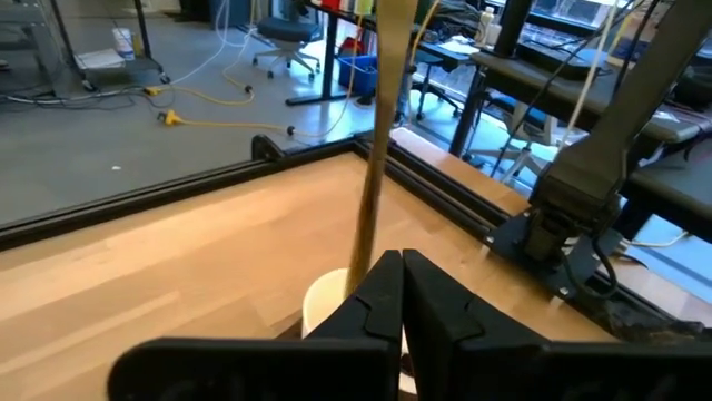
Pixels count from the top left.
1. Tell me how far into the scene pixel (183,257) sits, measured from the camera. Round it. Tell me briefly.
Approximately 0.4 metres.
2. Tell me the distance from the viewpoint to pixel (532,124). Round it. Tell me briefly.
Roughly 2.0 metres.
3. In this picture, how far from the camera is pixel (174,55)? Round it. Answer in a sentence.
It's 3.4 metres away.
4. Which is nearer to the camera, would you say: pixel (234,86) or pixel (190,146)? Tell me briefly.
Closer: pixel (190,146)
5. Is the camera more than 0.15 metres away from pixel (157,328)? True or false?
true
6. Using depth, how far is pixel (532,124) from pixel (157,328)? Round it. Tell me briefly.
Roughly 2.1 metres in a straight line.
